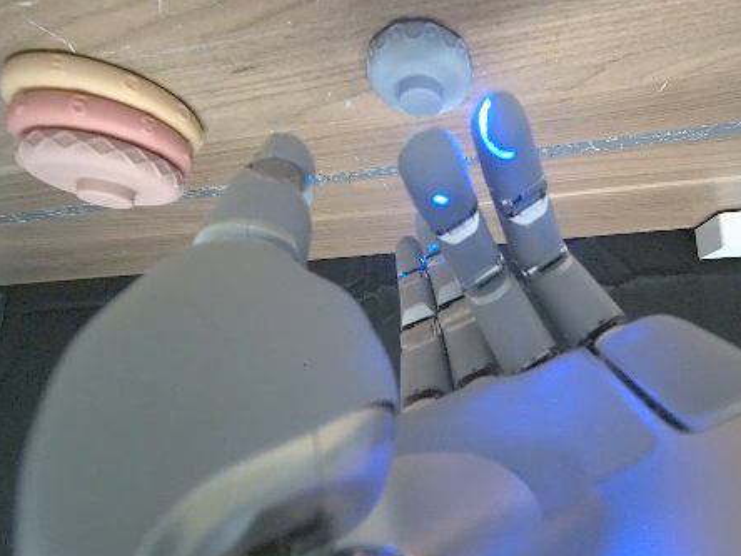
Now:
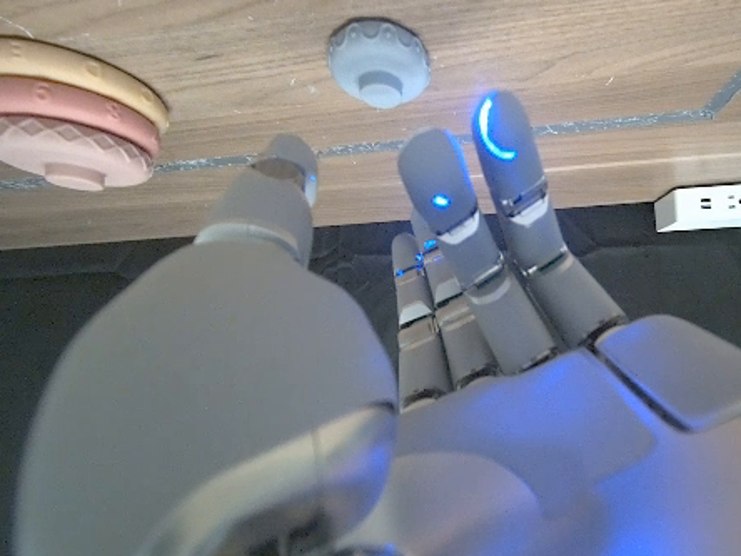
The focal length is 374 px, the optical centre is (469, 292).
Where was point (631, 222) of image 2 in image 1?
[671, 250]
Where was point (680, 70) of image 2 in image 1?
out of view
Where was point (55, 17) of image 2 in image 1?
[97, 28]
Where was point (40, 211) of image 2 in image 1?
[79, 241]
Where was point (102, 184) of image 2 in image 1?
[132, 202]
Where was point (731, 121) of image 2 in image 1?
out of view
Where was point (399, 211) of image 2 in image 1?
hidden
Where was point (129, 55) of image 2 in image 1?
[167, 69]
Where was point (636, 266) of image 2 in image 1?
[678, 296]
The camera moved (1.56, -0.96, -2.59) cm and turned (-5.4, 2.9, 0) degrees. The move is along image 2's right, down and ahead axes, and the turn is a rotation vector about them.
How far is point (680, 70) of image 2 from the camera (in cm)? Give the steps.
Match in image 1: out of view, so can't triangulate
Depth ≈ 26.4 cm
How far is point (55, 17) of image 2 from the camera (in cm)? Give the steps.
Match in image 1: (97, 28)
Lens distortion: small, but non-square pixels can throw off triangulation
Depth ≈ 19.4 cm
